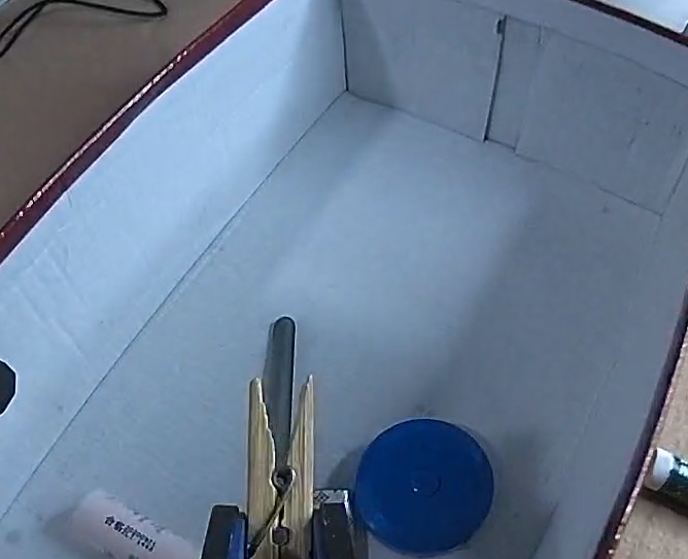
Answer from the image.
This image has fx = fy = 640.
1. Estimate the distance from the camera to the spot at (127, 459). Report lengths in cm. Answer in JSON.
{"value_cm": 23.3}
2. How far off is the spot at (594, 266) from whoever took this picture? Report lengths in cm. Answer in JSON.
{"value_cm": 27.9}
3. If you measured straight from the spot at (186, 113) to the spot at (229, 47) with a ruler, what would you get? Report lengths in cm. Answer in JSON.
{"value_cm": 3.2}
4. At what distance from the camera does the spot at (229, 47) appear? Report lengths in cm. Answer in JSON.
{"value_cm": 23.6}
5. What distance separates the spot at (133, 547) from the camera? Report lengths in cm. Answer in JSON.
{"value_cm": 19.5}
6. Is the spot at (521, 23) less than 57 cm out from the lens? Answer in JSON.
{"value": true}
7. Give the depth of the spot at (186, 113) relative to the camera. Report lengths in cm. Answer in JSON.
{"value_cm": 23.2}
